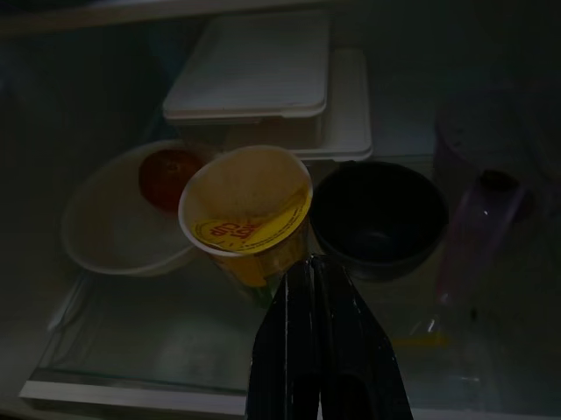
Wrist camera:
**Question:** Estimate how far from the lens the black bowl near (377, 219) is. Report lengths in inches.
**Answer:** ~12 in

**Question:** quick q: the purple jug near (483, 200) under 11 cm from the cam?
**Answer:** no

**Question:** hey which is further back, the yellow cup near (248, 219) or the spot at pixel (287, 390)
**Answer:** the yellow cup near (248, 219)

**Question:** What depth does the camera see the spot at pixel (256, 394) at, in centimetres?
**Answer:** ~6 cm

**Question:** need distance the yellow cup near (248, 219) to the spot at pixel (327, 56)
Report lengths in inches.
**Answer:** ~7 in

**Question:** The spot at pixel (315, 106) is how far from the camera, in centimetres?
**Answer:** ~30 cm

